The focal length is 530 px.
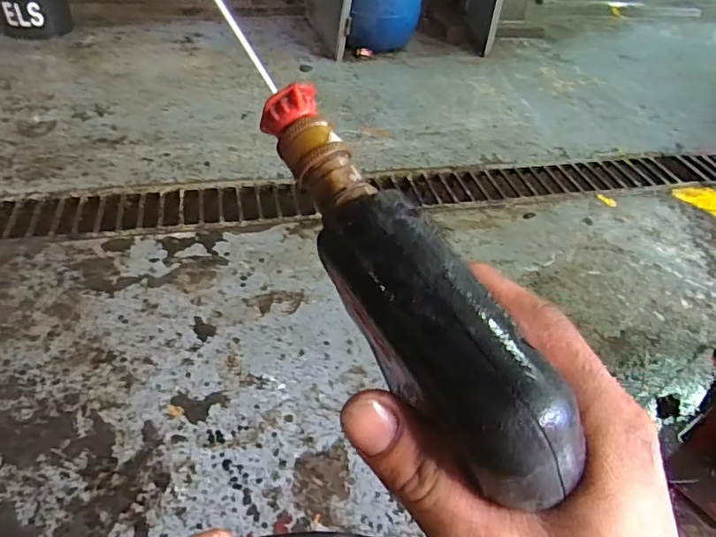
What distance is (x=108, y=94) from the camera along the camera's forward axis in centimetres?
173.2

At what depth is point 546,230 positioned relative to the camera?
1341mm

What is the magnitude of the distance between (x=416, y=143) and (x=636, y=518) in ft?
5.101

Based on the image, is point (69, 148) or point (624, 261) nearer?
point (624, 261)

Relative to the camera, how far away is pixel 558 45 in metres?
2.358

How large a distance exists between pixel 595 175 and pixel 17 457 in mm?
1553

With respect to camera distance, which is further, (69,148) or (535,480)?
(69,148)

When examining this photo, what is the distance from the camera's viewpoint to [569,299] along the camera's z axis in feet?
3.812

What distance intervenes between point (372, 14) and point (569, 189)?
0.996 metres

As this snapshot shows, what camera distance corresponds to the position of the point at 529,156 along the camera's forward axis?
5.233 feet

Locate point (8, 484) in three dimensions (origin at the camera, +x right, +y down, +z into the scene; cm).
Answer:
(-53.0, 32.8, 80.4)

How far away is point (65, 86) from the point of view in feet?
5.686

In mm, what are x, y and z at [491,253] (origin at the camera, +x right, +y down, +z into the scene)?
(319, -35, 1262)

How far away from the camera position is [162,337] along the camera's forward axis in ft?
3.376

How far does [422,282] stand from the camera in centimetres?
15.6

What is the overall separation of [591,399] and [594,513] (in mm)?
31

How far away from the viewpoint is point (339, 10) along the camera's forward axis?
191.4 cm

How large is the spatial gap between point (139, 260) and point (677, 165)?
1.649 m

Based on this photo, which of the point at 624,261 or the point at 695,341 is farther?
the point at 624,261

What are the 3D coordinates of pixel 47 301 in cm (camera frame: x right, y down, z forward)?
(-62.6, 6.7, 106.8)

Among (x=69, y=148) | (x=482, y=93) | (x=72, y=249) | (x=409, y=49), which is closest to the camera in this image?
(x=72, y=249)

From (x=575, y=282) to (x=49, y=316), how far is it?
1113mm

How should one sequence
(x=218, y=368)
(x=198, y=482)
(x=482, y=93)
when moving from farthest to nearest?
(x=482, y=93) → (x=218, y=368) → (x=198, y=482)
